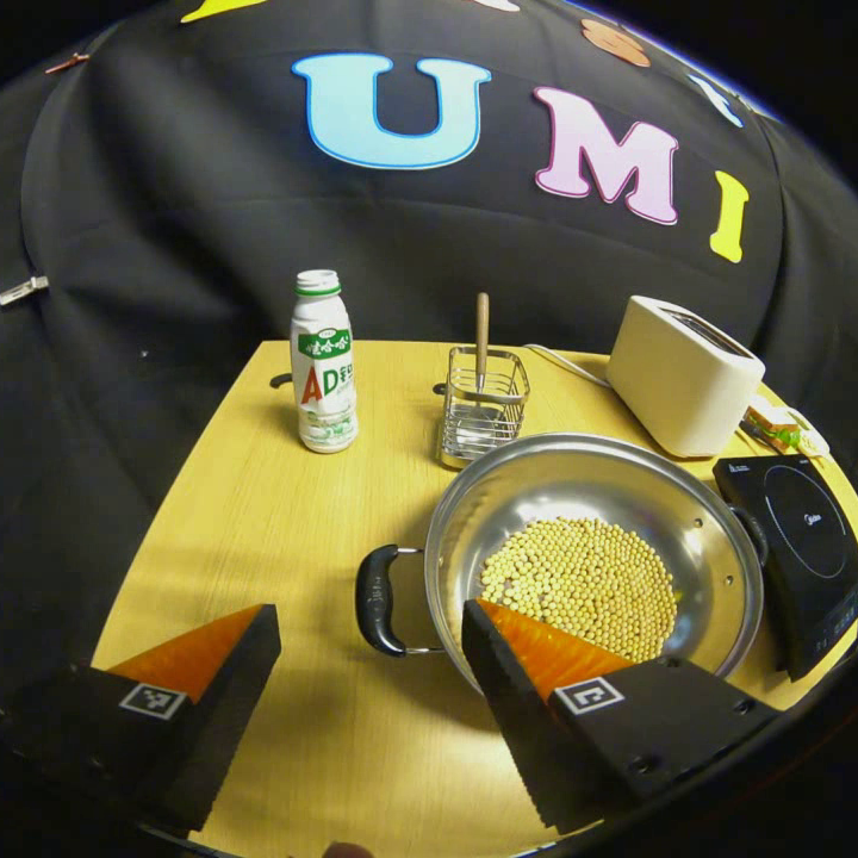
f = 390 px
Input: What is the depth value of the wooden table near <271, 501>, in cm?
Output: 34.0 centimetres.
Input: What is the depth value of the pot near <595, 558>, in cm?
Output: 26.7 centimetres.
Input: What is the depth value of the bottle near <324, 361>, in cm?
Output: 32.6 centimetres.
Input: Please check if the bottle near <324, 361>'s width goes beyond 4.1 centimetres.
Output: Yes.
